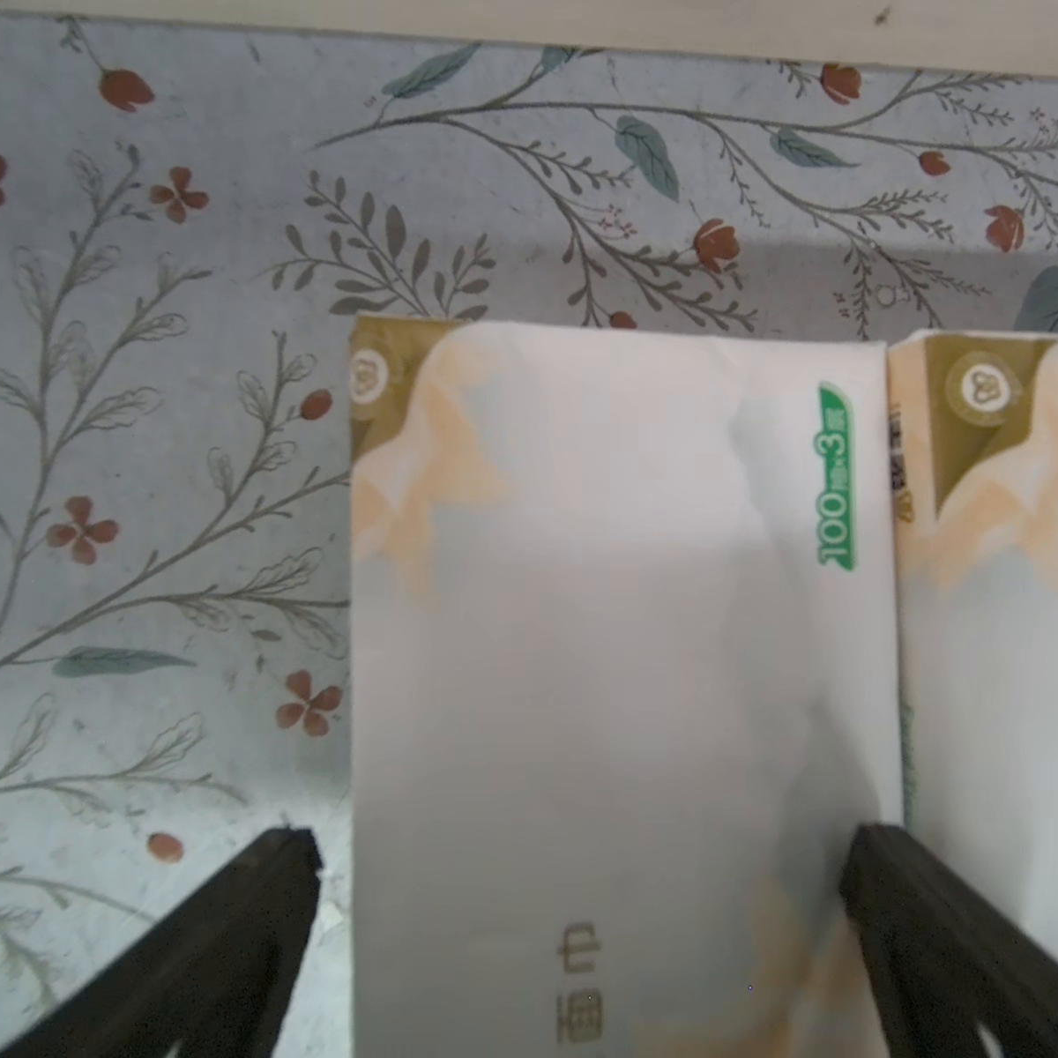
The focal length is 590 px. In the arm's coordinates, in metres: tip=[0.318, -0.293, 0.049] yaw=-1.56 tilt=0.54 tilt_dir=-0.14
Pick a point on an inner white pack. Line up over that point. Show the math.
Inner white pack: pixel (623, 578)
Where the gripper would land: (597, 858)
Gap right in the picture: about 0.003 m
Gap up in the picture: about 0.042 m
Picture right, in the arm's axes = (cos(yaw), sin(yaw)) = (cos(-1.56), sin(-1.56)) = (0.011, -1.000)
Picture up, in the arm's axes = (-sin(yaw), cos(yaw)) = (1.000, 0.011)
Move = gap right * picture right + gap up * picture up = 0.003 * (0.011, -1.000) + 0.042 * (1.000, 0.011) = (0.042, -0.003) m
Goal = tip + move = (0.318, -0.293) + (0.042, -0.003) = (0.360, -0.296) m
Distance to move = sqrt(0.042^2 + (-0.003)^2) = 0.042 m
Already lined up (within 0.02 m)? 0.042 >= 0.02, so no
